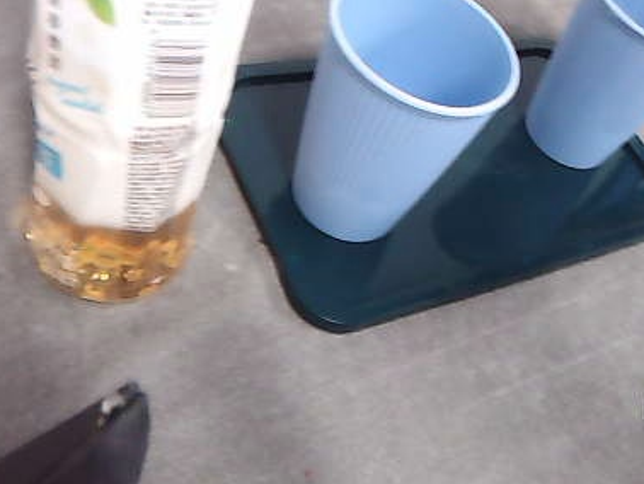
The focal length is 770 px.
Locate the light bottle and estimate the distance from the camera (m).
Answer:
(138, 62), 0.225 m

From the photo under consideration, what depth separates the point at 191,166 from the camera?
0.905 feet

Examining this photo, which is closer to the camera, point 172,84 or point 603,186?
point 172,84

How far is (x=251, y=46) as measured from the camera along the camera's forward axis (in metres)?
0.442

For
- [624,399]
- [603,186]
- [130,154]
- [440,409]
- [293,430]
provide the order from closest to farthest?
[130,154] → [293,430] → [440,409] → [624,399] → [603,186]

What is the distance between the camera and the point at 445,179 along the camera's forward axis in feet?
1.386

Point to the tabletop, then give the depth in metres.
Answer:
[489, 420], 0.349 metres

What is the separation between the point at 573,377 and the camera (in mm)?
375

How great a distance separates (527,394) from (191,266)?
16.7cm

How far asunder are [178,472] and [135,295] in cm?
7.5

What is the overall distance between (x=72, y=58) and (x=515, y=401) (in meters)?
0.243

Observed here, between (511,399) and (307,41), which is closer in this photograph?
(511,399)

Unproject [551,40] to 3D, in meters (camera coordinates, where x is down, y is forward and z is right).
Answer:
(-0.142, 0.527, 0.160)

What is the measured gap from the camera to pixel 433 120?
11.62 inches

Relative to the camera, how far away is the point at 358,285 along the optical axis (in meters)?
0.366

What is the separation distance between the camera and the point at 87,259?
307 millimetres

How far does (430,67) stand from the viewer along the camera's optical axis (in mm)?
358

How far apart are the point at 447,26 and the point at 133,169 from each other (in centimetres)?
16.2

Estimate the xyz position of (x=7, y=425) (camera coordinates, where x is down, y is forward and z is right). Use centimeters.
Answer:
(6.6, 29.6, -11.2)
